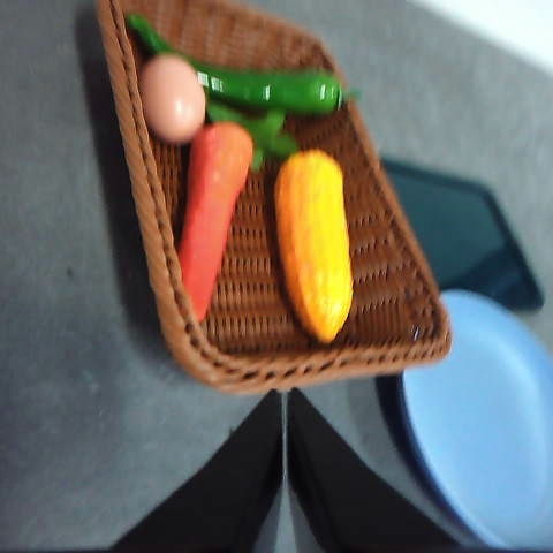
(1) Suppose the orange carrot is moved to where the corn now sits. Which way does it go in the image, right or left?
Solution: right
(2) Once the picture is given a quarter turn to the right, is the corn positioned higher or lower than the orange carrot?
Solution: lower
(3) Suppose the small pinkish-orange round fruit at [174, 97] gets packed so it sits right over the green pepper at [266, 88]. In the photo, does the small pinkish-orange round fruit at [174, 97] move right or left?
Solution: right
(4) Which way, rightward or leftward in the camera's view, must the green pepper at [266, 88] be slid to knock into the small pinkish-orange round fruit at [174, 97]?
Solution: leftward
